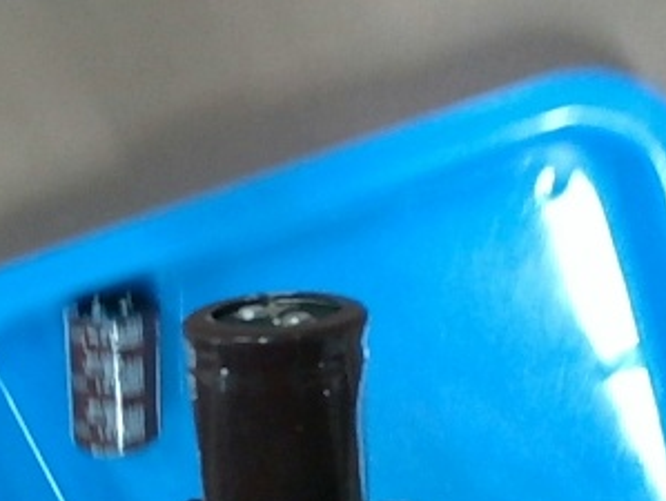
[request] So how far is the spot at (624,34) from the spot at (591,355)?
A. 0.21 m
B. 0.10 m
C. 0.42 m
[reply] B.
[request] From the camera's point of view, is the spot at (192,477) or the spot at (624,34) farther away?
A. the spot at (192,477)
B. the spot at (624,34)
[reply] A.
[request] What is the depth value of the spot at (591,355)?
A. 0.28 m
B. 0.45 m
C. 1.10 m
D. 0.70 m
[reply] A.
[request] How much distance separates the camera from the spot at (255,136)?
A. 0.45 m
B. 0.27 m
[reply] B.
